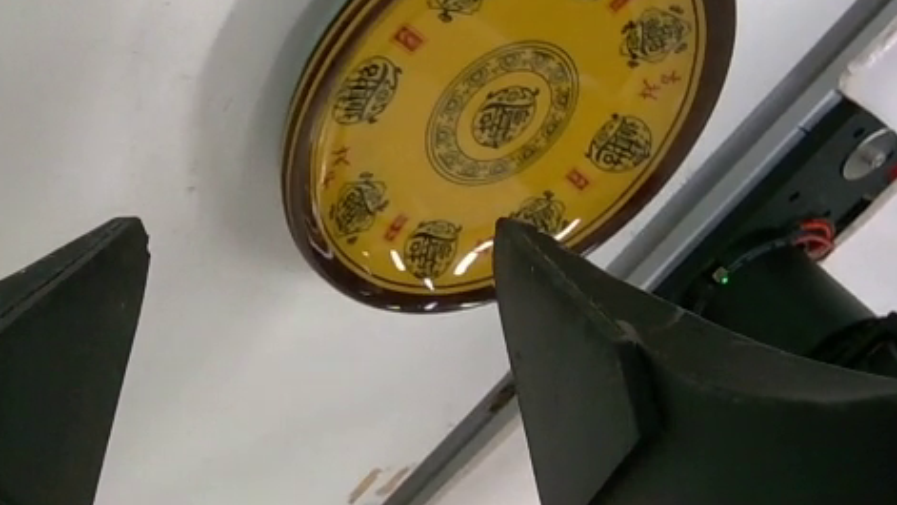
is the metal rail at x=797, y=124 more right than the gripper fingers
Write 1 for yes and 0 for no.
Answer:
1
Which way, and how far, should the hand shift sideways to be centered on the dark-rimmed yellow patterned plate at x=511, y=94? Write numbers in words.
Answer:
right by fifty-nine millimetres
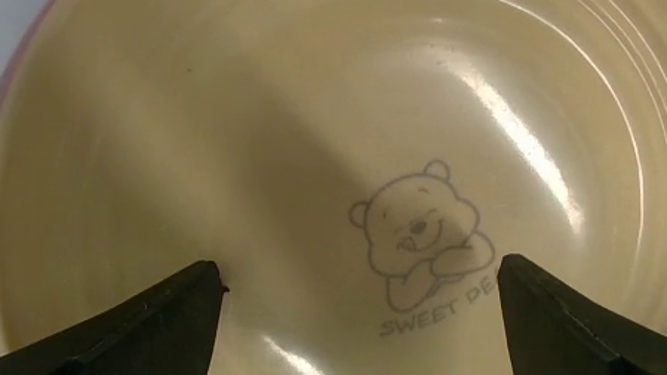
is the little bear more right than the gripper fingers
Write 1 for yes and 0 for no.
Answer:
1
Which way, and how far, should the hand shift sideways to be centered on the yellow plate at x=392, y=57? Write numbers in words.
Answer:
right by nine millimetres
